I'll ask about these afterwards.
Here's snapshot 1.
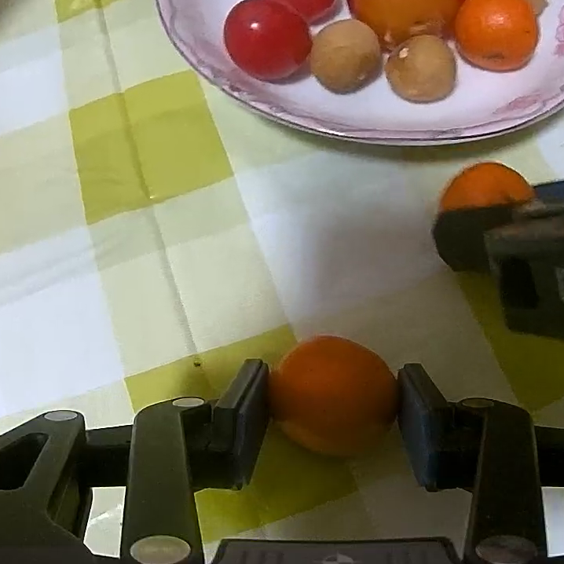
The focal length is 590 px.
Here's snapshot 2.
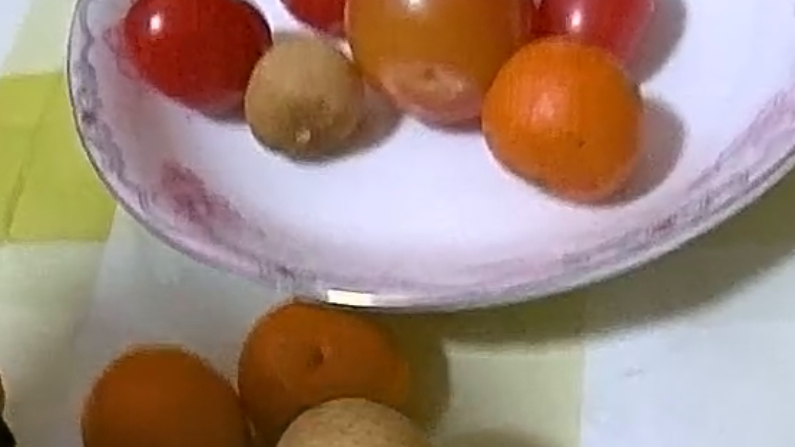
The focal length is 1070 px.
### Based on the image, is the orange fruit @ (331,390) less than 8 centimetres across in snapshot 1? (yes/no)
yes

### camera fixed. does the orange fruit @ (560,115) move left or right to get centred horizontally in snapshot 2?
left

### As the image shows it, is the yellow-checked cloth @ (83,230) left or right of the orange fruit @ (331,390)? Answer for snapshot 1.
left

